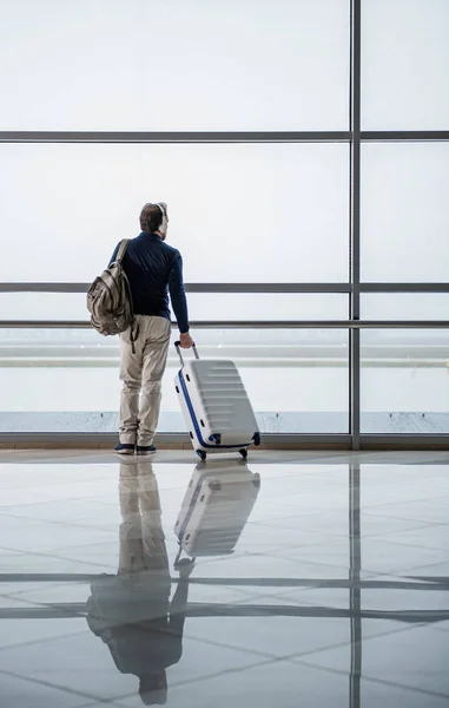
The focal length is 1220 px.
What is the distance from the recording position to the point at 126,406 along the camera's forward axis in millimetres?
8227

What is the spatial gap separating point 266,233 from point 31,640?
6.88 m

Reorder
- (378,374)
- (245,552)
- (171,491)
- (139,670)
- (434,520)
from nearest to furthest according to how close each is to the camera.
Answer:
(139,670) → (245,552) → (434,520) → (171,491) → (378,374)

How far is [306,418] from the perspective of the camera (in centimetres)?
914

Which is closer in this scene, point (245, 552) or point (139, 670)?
point (139, 670)

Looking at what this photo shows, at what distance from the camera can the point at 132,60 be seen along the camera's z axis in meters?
9.33

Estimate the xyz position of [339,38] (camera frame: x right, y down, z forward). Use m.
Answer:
(0.86, -2.36, 9.16)

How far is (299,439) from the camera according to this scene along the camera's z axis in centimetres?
880

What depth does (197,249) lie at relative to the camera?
370 inches

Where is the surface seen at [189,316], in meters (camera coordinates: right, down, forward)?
(-0.27, -0.28, 9.20)

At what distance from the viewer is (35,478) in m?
6.69

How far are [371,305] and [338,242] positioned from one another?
58 centimetres

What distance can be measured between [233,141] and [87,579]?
594 centimetres

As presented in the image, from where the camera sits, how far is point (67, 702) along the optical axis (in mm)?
2316

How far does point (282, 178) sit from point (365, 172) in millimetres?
655

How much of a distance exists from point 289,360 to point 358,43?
2391mm

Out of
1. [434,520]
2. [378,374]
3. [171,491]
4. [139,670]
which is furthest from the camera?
[378,374]

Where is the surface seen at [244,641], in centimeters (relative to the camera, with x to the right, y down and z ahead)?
(5, 66, 280)

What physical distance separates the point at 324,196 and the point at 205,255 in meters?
1.01

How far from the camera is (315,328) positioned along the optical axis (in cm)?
872

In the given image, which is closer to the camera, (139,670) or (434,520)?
(139,670)

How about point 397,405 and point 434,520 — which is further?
point 397,405

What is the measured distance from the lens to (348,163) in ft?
29.7
